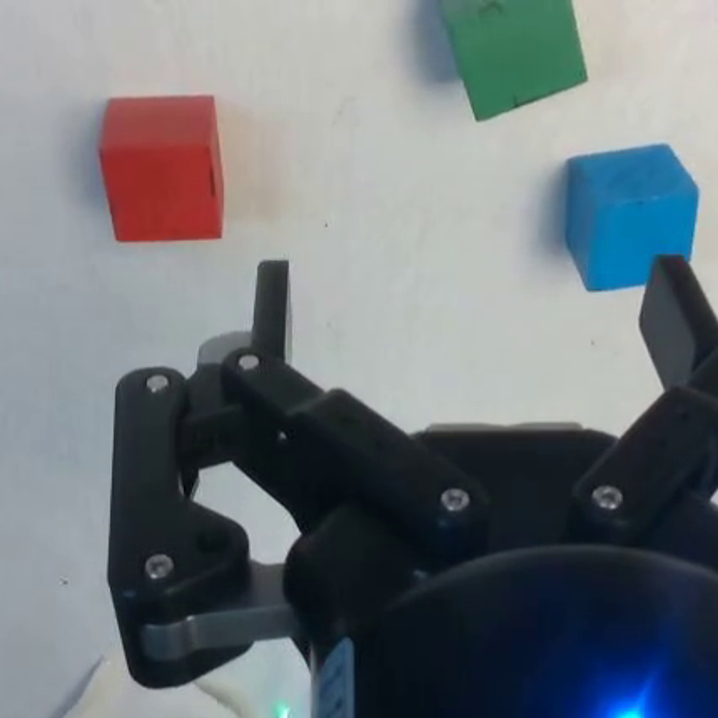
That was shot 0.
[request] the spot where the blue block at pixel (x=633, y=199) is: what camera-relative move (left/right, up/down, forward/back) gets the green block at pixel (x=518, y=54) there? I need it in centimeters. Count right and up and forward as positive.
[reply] [6.3, -5.0, 4.8]
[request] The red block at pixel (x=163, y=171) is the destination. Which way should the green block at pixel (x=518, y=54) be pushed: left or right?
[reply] left
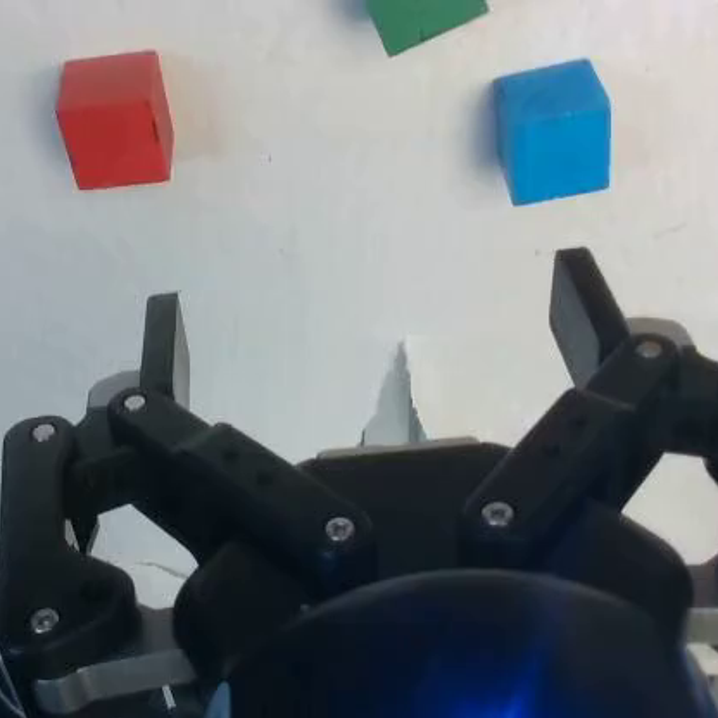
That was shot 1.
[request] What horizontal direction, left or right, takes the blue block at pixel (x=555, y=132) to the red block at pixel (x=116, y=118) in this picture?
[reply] left
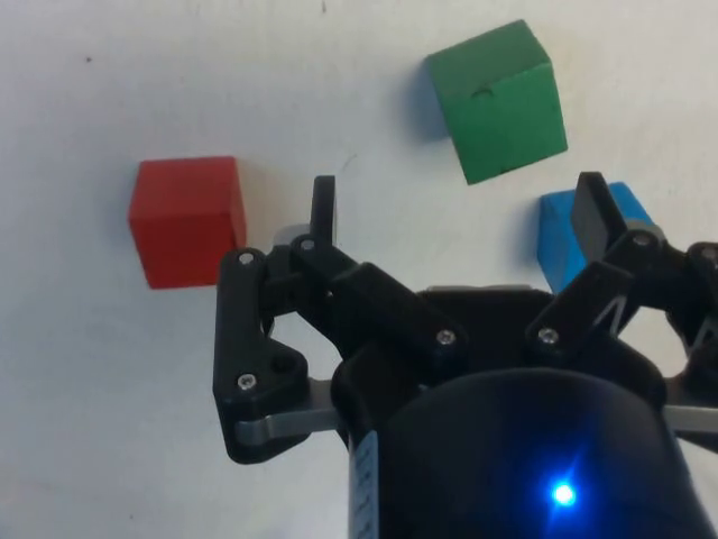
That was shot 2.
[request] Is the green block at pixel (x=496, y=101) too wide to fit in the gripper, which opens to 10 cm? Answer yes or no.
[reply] no
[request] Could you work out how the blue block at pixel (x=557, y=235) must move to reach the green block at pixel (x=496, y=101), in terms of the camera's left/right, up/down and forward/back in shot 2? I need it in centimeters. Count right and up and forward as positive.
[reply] [-5.1, 5.5, -8.1]
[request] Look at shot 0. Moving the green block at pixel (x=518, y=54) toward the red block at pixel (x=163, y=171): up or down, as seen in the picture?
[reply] down
